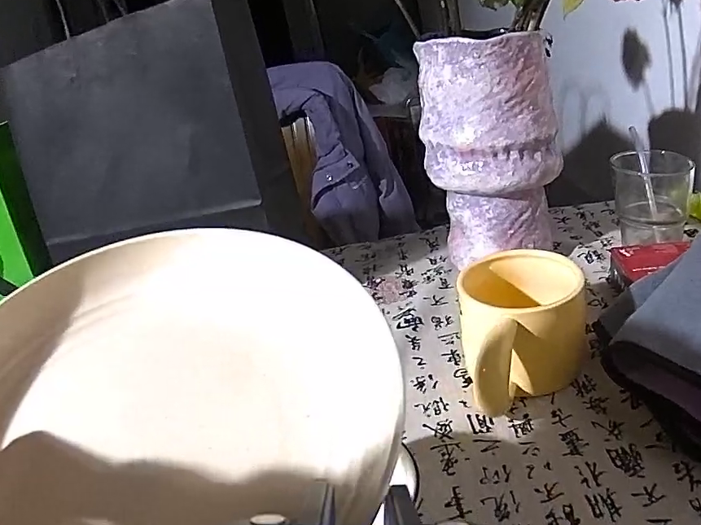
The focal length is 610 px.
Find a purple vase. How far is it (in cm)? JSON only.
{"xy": [488, 132], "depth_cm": 51.4}
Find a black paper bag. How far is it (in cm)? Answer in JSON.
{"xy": [144, 124], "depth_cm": 50.8}
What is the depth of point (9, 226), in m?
0.568
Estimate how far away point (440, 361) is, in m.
0.505
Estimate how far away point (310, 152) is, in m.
1.199
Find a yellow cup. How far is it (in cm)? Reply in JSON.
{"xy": [524, 312], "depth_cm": 40.2}
